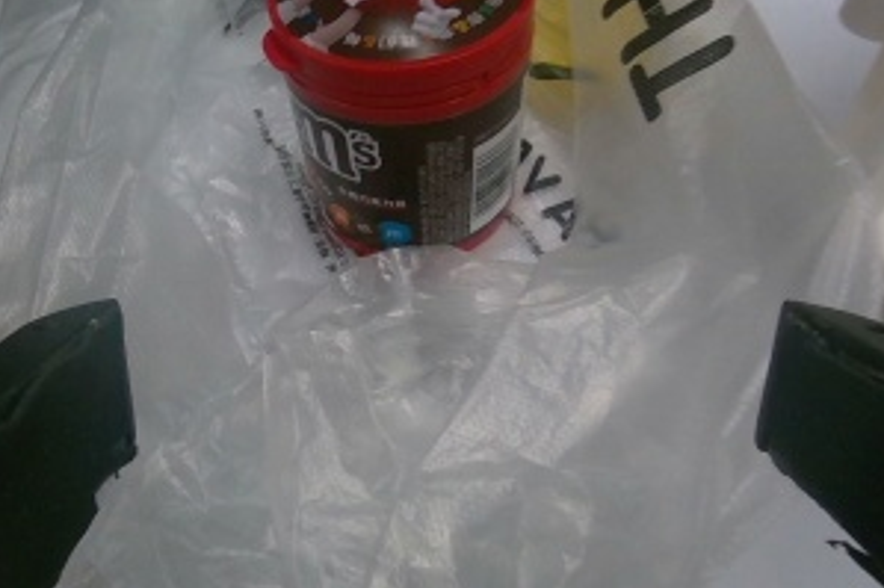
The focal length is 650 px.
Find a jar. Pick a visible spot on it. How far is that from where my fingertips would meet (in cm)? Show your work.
Where the fingertips would meet: at (436, 320), depth: about 11.2 cm
Jar: at (403, 93), depth: about 14.1 cm
Ahead = object depth - fingertip depth = 14.1 - 11.2 = 2.9 cm
Right of the fingertips: about -0.5 cm
Down from the fingertips: about -4.8 cm
Distance = sqrt(ahead^2 + right^2 + down^2) = sqrt(2.9^2 + (-0.5)^2 + (-4.8)^2) = 5.6 cm
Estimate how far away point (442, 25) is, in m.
0.140
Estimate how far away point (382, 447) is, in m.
0.136
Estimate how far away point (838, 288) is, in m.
0.117
